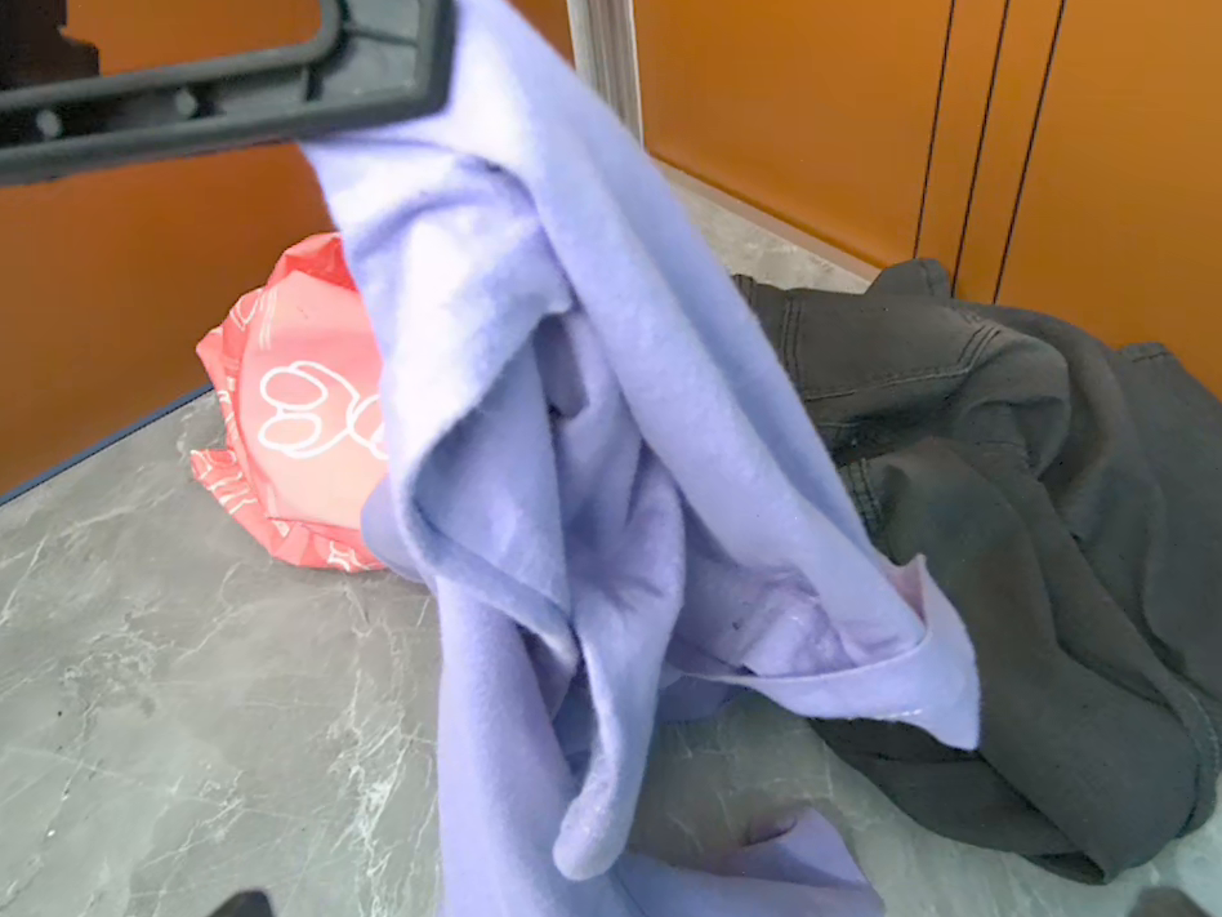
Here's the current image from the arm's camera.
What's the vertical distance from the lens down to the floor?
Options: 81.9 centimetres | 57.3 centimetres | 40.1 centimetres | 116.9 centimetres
40.1 centimetres
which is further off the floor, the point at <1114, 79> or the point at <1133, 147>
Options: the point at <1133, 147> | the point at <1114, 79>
the point at <1114, 79>
